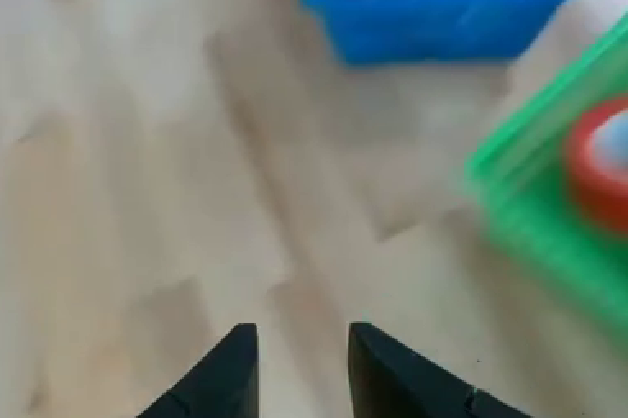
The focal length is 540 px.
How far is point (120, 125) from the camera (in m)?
0.299
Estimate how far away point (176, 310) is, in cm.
25.5
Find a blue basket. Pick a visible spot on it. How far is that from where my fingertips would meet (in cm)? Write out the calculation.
Where the fingertips would meet: at (315, 352), depth ~ 10.9 cm
Blue basket: at (428, 23), depth ~ 23.3 cm
Ahead = object depth - fingertip depth = 23.3 - 10.9 = 12.4 cm
Right of the fingertips ~ 6.2 cm
Down from the fingertips ~ -12.3 cm
Distance = sqrt(ahead**2 + right**2 + down**2) = sqrt(12.4**2 + 6.2**2 + (-12.3)**2) = 18.5 cm
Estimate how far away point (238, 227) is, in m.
0.263
